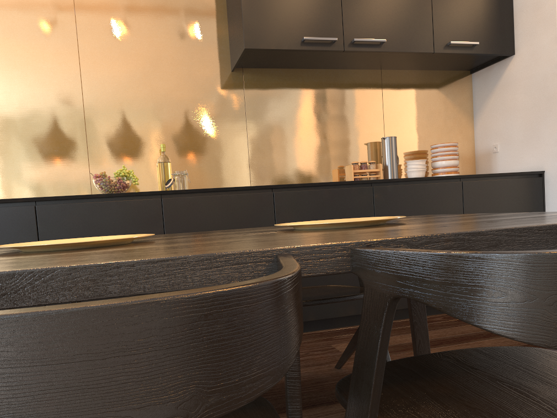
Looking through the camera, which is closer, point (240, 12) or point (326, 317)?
point (326, 317)

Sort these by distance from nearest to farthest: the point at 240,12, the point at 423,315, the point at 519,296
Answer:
1. the point at 519,296
2. the point at 423,315
3. the point at 240,12

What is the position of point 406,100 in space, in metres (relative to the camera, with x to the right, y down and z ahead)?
(0.99, -0.84, 3.85)

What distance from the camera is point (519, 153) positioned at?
3534mm

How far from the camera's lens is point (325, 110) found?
3669mm

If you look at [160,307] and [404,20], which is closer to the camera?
[160,307]

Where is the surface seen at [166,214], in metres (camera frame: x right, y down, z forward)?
(-0.61, 0.03, 2.66)

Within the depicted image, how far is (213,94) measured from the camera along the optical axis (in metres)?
3.45

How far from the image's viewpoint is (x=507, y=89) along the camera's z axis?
3.64 m

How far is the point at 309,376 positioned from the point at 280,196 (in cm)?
110

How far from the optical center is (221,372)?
397mm

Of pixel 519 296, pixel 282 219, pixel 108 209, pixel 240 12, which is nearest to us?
pixel 519 296

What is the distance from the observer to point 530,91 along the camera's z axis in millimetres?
3420

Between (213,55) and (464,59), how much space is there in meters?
1.83

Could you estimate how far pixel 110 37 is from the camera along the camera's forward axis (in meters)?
3.28

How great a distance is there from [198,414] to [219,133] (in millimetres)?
3162

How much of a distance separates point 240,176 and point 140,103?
0.83 m

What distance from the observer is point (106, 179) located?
2.72 meters

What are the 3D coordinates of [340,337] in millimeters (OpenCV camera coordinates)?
(351, 727, 2710)

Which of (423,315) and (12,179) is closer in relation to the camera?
(423,315)

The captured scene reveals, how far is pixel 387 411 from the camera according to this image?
0.75 m

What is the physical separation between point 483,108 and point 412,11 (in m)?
1.04

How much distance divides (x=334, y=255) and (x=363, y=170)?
2.91 meters
